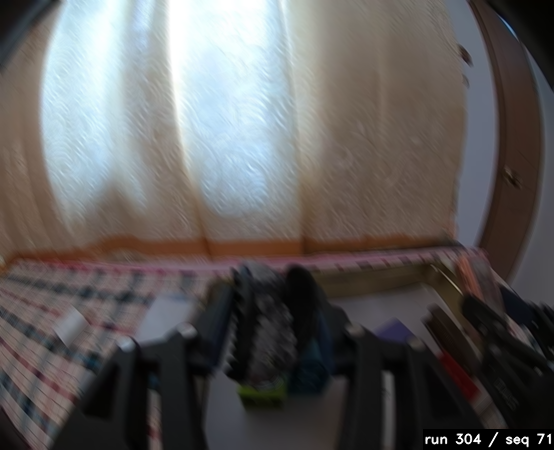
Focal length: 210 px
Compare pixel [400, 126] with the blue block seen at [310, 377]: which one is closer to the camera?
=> The blue block seen at [310, 377].
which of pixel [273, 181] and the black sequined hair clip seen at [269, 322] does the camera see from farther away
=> Pixel [273, 181].
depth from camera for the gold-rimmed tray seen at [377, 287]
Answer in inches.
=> 9.0 inches.
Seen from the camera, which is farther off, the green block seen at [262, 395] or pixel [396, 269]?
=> Pixel [396, 269].
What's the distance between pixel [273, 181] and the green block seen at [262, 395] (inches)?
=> 9.0 inches.
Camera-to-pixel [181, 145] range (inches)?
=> 9.3 inches.
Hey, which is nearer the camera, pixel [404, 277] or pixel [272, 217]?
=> Pixel [404, 277].
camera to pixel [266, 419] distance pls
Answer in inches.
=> 4.6 inches.
